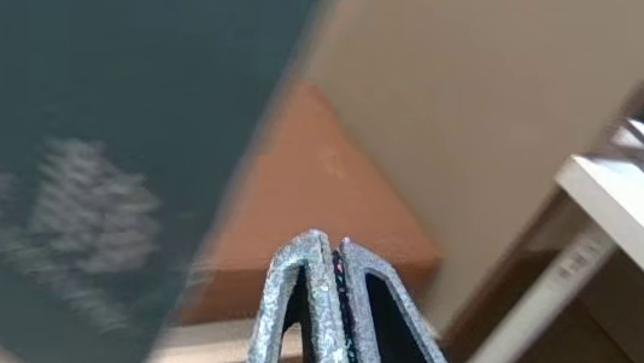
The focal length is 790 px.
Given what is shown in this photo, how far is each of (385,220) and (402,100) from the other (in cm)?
17.8

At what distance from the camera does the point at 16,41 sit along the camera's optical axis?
0.156 m

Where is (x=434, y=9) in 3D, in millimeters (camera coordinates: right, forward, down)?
(142, 1061, -217)

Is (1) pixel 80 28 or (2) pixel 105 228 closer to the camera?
(1) pixel 80 28

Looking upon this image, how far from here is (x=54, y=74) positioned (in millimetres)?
161

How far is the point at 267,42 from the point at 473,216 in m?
0.861

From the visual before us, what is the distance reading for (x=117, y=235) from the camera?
0.611ft

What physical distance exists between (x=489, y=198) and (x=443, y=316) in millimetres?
166

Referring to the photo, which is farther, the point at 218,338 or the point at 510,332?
the point at 510,332

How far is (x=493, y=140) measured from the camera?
0.982 metres

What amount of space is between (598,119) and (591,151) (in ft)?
0.118

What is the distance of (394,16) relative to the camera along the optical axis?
1.113m

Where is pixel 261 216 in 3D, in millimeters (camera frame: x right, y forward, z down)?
(-71, 891, 42)

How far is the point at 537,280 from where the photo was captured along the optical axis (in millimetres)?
1019

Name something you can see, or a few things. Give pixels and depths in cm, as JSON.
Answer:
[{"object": "sign", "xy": [66, 89], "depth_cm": 16.3}]

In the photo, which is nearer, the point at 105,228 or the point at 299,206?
the point at 105,228

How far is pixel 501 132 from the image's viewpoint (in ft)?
3.192

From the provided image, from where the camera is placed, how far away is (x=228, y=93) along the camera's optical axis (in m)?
0.170
